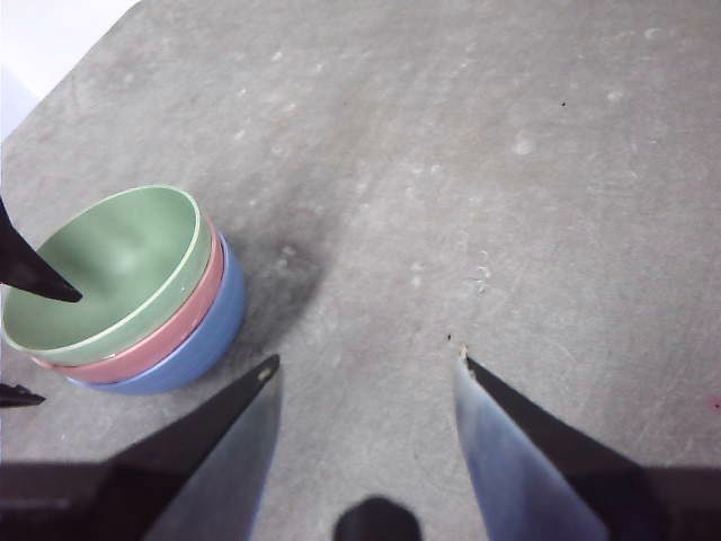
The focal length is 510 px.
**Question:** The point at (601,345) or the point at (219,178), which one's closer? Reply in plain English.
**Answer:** The point at (601,345) is nearer.

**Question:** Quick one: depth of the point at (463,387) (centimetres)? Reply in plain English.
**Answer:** 12 cm or so.

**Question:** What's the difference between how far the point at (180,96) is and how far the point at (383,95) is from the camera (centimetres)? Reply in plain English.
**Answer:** Looks like 13 cm.

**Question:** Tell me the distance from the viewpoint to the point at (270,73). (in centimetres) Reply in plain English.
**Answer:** The camera is 62 cm from the point at (270,73).

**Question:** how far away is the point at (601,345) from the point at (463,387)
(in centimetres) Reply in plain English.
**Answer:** roughly 23 cm

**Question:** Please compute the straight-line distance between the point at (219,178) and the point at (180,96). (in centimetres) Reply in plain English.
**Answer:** Around 19 cm.

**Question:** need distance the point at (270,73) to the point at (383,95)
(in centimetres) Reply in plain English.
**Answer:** It's about 17 cm.

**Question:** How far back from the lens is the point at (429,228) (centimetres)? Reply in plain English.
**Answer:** 41 cm or so.

